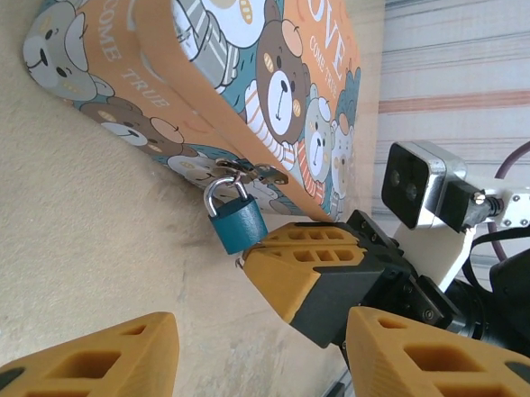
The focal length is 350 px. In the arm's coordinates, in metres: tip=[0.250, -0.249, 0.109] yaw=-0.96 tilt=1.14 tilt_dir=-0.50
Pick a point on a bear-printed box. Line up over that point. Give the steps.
Bear-printed box: at (224, 79)
Where the gripper would land: (46, 278)
Error right in the image ≈ 0.010 m
Error up in the image ≈ 0.070 m
Image right, in the arm's axes = (cos(yaw), sin(yaw)) = (cos(-0.96), sin(-0.96)) = (0.574, -0.819)
Image up, in the arm's axes = (-sin(yaw), cos(yaw)) = (0.819, 0.574)
Move = error right * image right + error up * image up = 0.010 * (0.574, -0.819) + 0.070 * (0.819, 0.574) = (0.063, 0.032) m
Target = tip + move = (0.250, -0.249) + (0.063, 0.032) = (0.313, -0.217) m
Distance to move = sqrt(0.063^2 + 0.032^2) = 0.071 m
Lined up before moving (within 0.02 m)? 0.071 >= 0.02, so no
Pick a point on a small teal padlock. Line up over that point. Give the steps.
Small teal padlock: at (238, 223)
Where the gripper would land: (46, 278)
Error right in the image ≈ 0.069 m
Error up in the image ≈ 0.018 m
Image right, in the arm's axes = (cos(yaw), sin(yaw)) = (cos(-0.96), sin(-0.96)) = (0.574, -0.819)
Image up, in the arm's axes = (-sin(yaw), cos(yaw)) = (0.819, 0.574)
Move = error right * image right + error up * image up = 0.069 * (0.574, -0.819) + 0.018 * (0.819, 0.574) = (0.054, -0.046) m
Target = tip + move = (0.250, -0.249) + (0.054, -0.046) = (0.304, -0.295) m
Distance to move = sqrt(0.054^2 + (-0.046)^2) = 0.071 m
Lined up before moving (within 0.02 m)? 0.071 >= 0.02, so no
